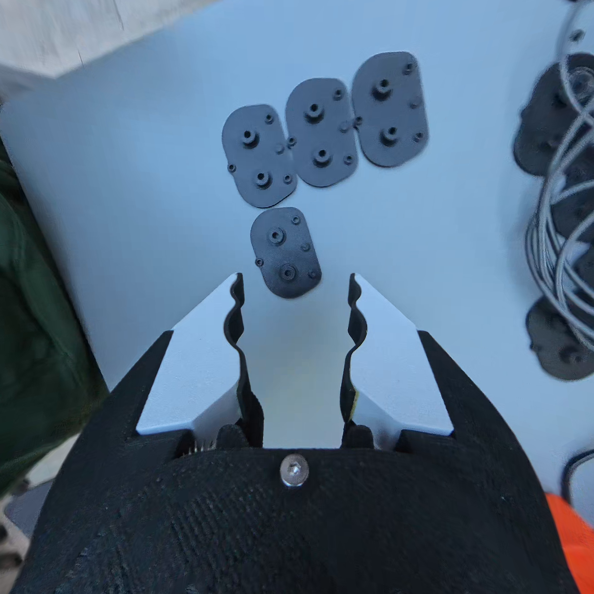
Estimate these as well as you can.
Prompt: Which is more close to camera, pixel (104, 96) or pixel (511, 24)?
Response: Pixel (511, 24).

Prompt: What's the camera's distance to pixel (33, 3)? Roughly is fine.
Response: 87 centimetres.

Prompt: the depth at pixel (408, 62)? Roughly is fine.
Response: 17 centimetres.

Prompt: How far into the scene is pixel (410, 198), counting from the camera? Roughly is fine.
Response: 18 centimetres.

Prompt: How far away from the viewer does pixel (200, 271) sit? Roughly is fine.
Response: 21 centimetres.

